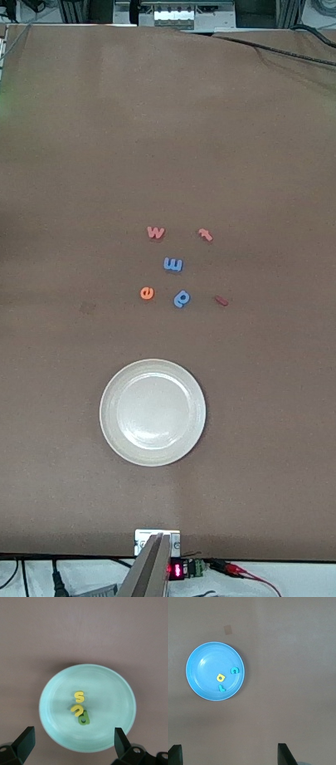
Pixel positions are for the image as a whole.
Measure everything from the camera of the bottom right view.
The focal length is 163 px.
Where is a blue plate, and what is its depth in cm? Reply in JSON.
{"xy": [204, 671], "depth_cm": 56.3}
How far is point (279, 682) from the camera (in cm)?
56.2
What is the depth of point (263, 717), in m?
0.586
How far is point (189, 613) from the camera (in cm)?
53.7
